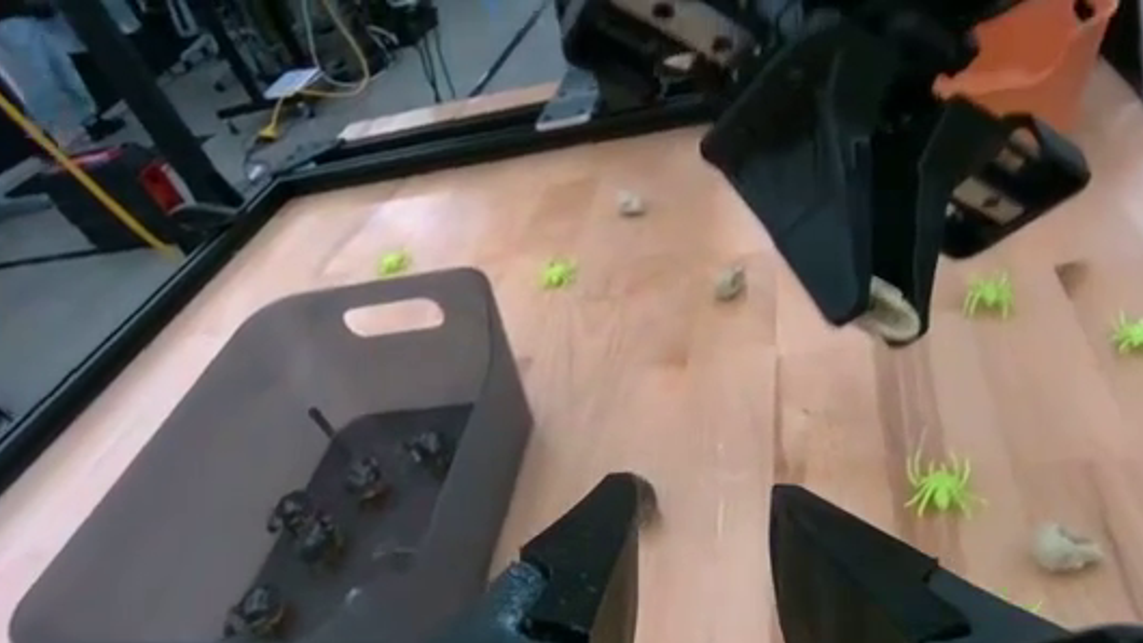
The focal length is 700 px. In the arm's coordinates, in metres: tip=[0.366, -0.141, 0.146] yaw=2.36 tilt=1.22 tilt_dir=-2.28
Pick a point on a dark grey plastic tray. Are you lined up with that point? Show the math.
Dark grey plastic tray: pixel (175, 549)
Going straight down, the gripper lands: below the picture
Offset right in the picture ≈ -0.234 m
Offset up in the picture ≈ 0.113 m
Picture right, in the arm's axes = (cos(yaw), sin(yaw)) = (cos(2.36), sin(2.36)) = (-0.710, 0.704)
Picture up, in the arm's axes = (-sin(yaw), cos(yaw)) = (-0.704, -0.710)
Move = offset right · picture right + offset up · picture up = -0.234 · (-0.710, 0.704) + 0.113 · (-0.704, -0.710) = (0.087, -0.245) m
Goal = tip + move = (0.366, -0.141) + (0.087, -0.245) = (0.453, -0.386) m
Distance to move = √(0.087² + (-0.245)²) = 0.260 m
Lined up (within 0.02 m)? 0.260 ≥ 0.02, so no
